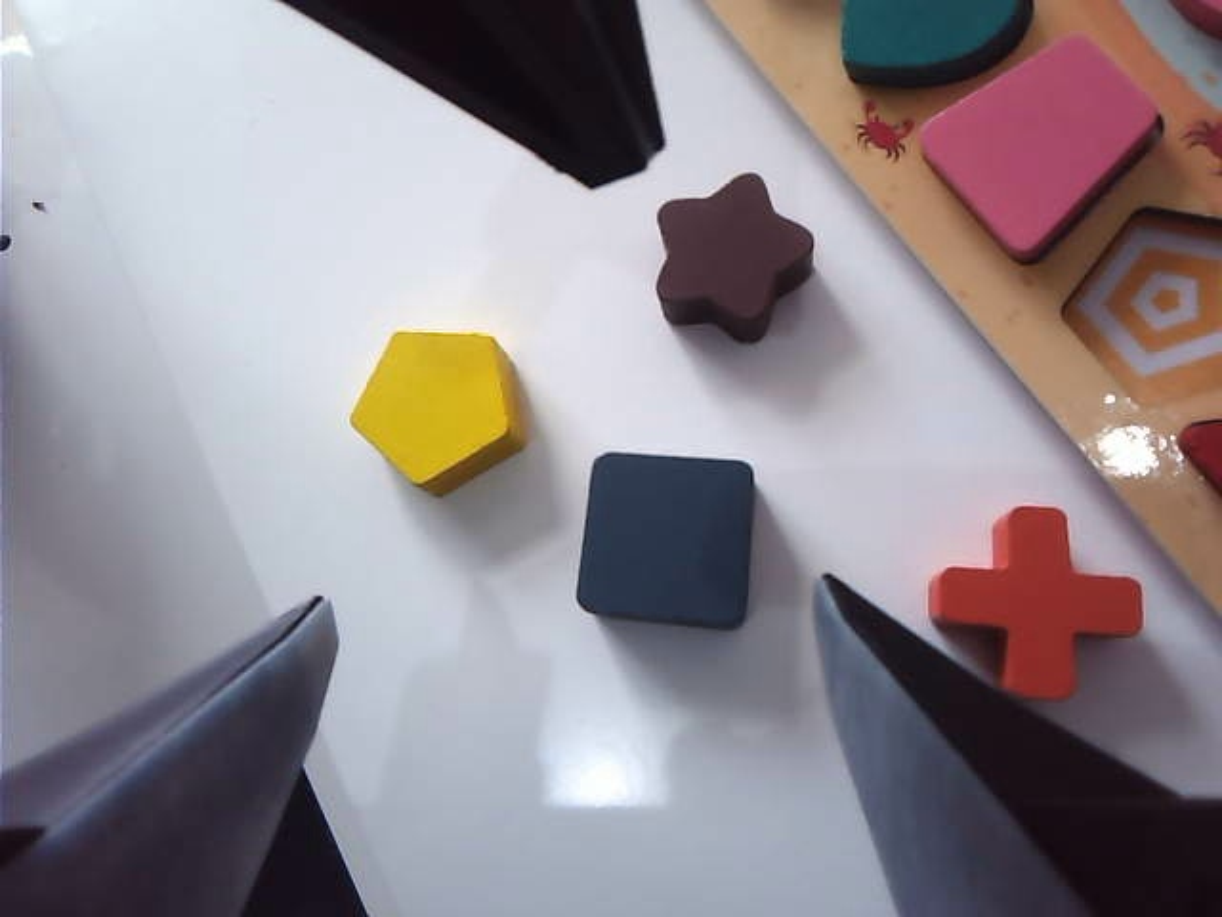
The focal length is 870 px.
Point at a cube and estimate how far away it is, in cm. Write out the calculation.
Pixel: (667, 535)
Opposite edges: (582, 534), (752, 546)
Span in pixels = sqrt((752 - 582)**2 + (546 - 534)**2) = 170 px
Physical span ~ 3.3 cm
Distance = focal length * physical span / span in pixels = 870 * 3.3 / 170 = 16.9 cm
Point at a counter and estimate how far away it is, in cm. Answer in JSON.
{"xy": [230, 230], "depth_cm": 22.0}
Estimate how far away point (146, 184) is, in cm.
22.8
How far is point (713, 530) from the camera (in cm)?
16.8
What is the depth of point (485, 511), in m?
0.192
